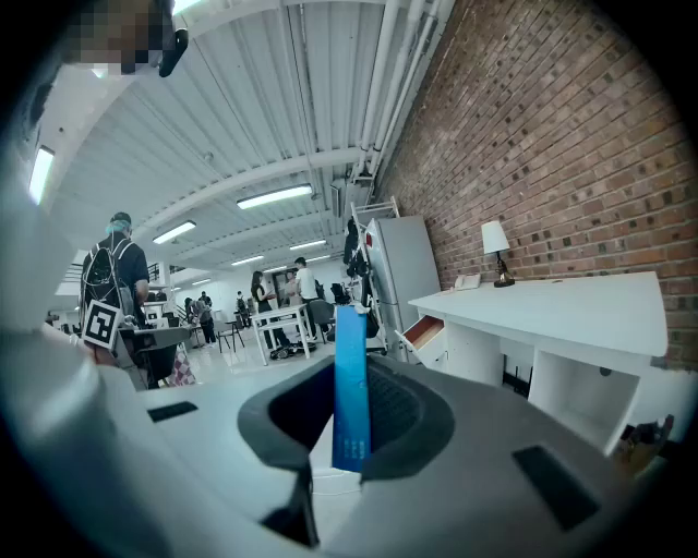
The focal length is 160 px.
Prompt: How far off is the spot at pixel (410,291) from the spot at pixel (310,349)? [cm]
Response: 188.5

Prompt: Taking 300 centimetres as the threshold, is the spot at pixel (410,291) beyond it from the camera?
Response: No

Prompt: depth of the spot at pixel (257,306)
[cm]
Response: 272.4

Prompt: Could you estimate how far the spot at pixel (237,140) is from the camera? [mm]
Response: 1390

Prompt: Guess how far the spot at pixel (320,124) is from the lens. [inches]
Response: 61.7

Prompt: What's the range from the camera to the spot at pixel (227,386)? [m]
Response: 1.516

